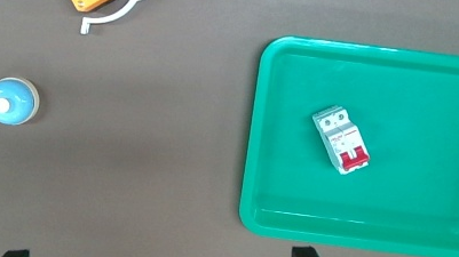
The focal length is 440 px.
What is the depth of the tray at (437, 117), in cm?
57.4
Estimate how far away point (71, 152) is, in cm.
60.6
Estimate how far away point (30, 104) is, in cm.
57.2
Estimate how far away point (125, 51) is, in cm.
58.0
